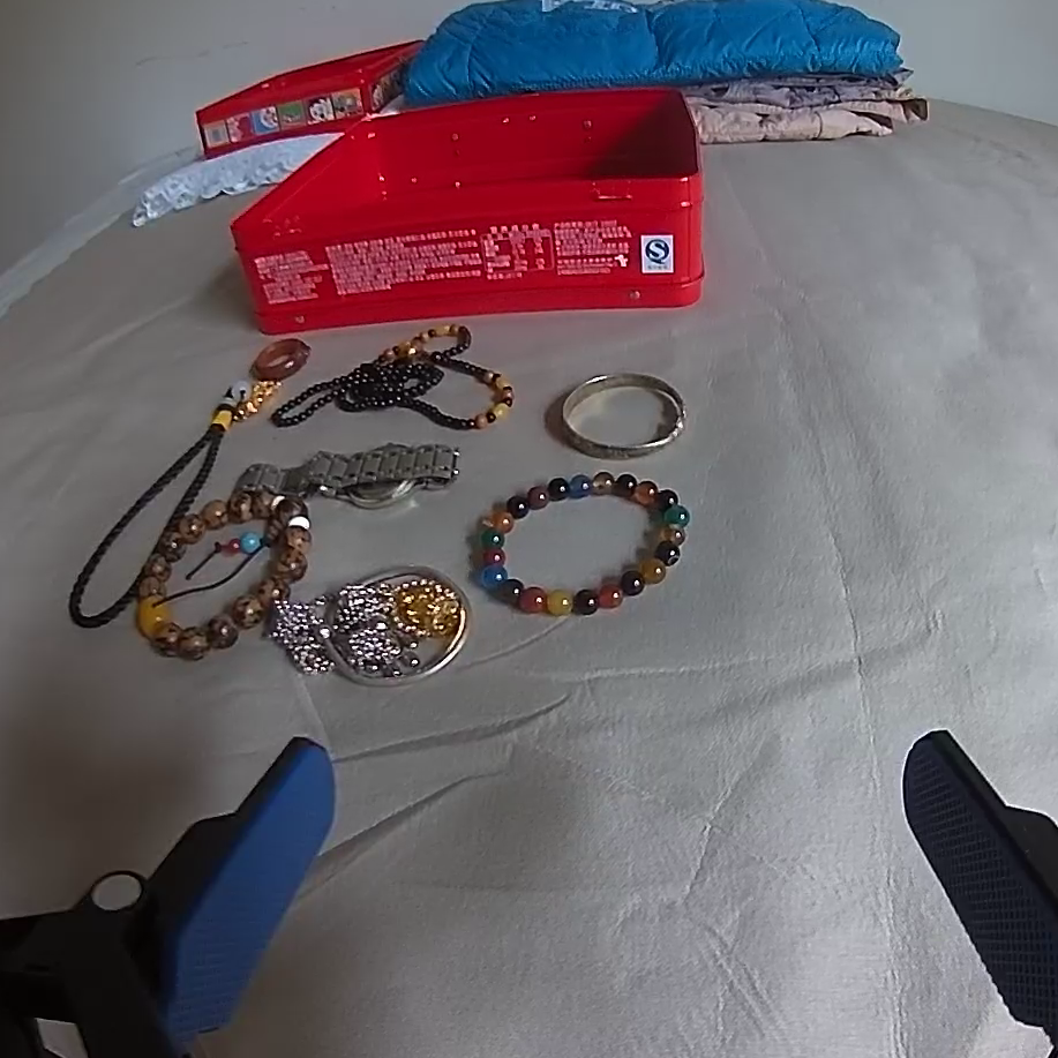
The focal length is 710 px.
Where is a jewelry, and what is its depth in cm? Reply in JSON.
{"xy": [666, 508], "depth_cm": 23.9}
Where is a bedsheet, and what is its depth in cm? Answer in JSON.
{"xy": [621, 961], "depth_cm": 14.4}
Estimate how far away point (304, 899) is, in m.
0.15
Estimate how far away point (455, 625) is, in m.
0.21
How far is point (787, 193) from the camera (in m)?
0.45
